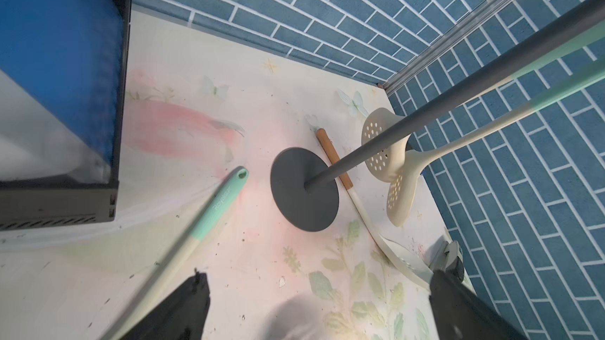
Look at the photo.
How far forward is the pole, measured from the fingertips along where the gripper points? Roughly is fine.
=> 15 centimeters or so.
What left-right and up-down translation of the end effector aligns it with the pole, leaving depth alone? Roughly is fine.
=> Jog 20 centimeters right and 8 centimeters up.
